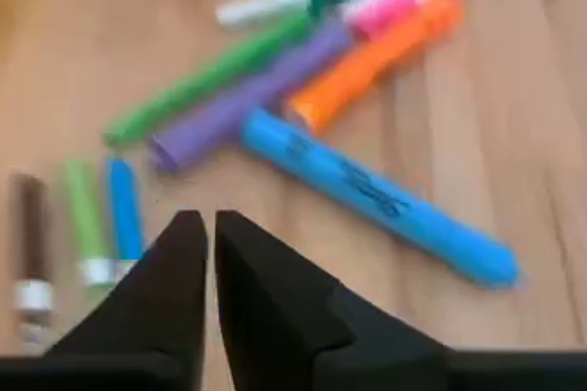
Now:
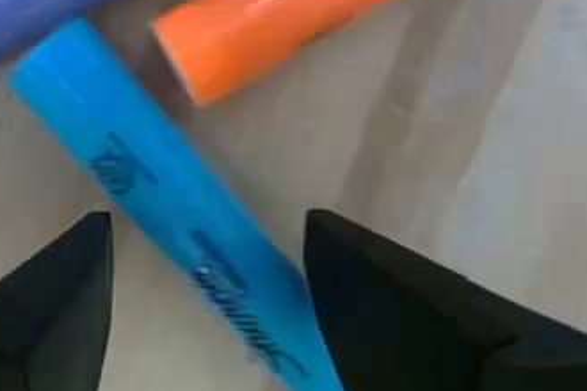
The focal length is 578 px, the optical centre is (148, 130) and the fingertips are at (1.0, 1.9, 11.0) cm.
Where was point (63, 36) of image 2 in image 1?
[258, 114]
